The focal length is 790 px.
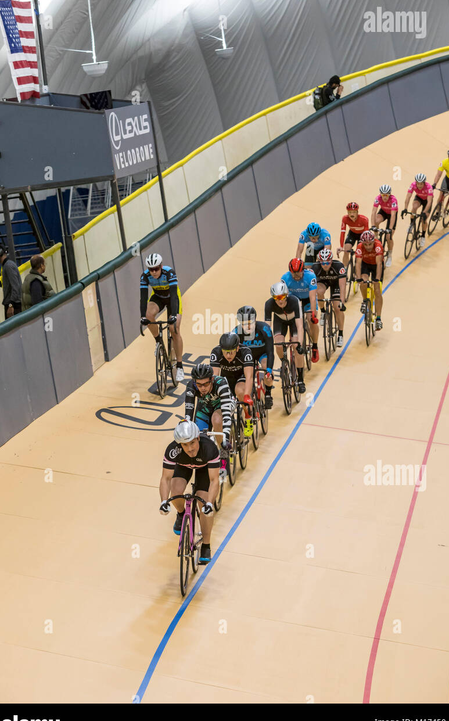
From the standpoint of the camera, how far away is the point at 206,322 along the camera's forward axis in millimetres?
12174

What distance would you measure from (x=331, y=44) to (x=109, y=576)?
27383mm

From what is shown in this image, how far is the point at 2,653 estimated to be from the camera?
18.6 feet

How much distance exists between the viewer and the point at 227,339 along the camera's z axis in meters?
7.39

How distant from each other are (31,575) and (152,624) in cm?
121

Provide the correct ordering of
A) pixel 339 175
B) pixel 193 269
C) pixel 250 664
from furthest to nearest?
pixel 339 175
pixel 193 269
pixel 250 664

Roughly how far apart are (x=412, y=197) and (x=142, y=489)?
9.11 m

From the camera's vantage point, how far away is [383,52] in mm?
29930

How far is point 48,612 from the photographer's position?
6.07m

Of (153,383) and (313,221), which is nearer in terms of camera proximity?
(153,383)

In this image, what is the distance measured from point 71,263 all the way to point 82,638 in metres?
7.12

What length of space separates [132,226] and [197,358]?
2.85 metres

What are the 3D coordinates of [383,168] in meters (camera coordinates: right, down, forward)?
(3.53, -4.27, 17.51)

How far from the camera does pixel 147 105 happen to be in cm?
1235

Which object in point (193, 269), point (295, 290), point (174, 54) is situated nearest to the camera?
point (295, 290)

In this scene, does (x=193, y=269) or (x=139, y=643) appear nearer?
(x=139, y=643)

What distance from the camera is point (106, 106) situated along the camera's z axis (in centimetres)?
1826

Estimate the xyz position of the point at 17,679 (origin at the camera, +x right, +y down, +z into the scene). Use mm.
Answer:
(-1415, 2182, 5424)

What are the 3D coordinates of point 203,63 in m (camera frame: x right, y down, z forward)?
(-0.79, -11.22, 29.72)

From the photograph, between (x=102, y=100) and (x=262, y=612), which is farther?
(x=102, y=100)

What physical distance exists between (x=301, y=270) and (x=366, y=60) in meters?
23.3

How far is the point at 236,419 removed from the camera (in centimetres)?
773

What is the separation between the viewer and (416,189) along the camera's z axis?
1386cm
